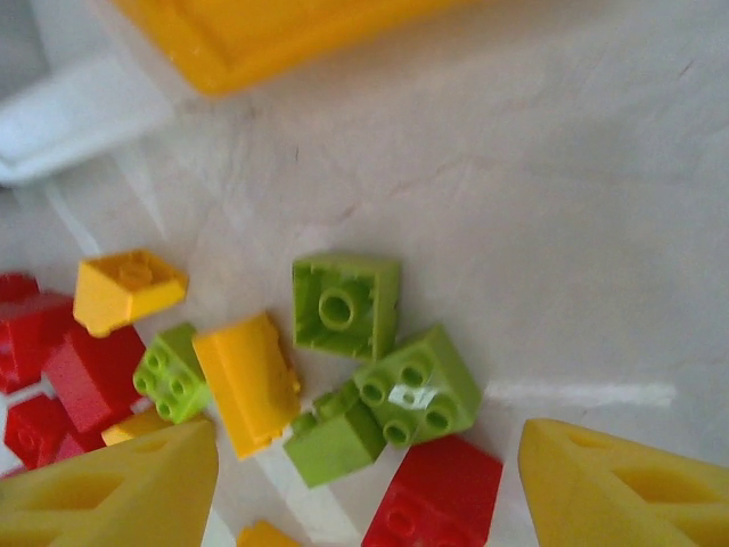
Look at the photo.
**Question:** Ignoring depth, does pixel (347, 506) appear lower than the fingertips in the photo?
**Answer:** yes

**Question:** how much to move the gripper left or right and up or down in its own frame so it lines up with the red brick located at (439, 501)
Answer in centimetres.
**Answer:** right: 2.3 centimetres / down: 4.9 centimetres

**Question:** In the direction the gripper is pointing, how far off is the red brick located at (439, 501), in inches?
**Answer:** 0.9 inches

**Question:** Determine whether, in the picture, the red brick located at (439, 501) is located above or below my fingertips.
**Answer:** below

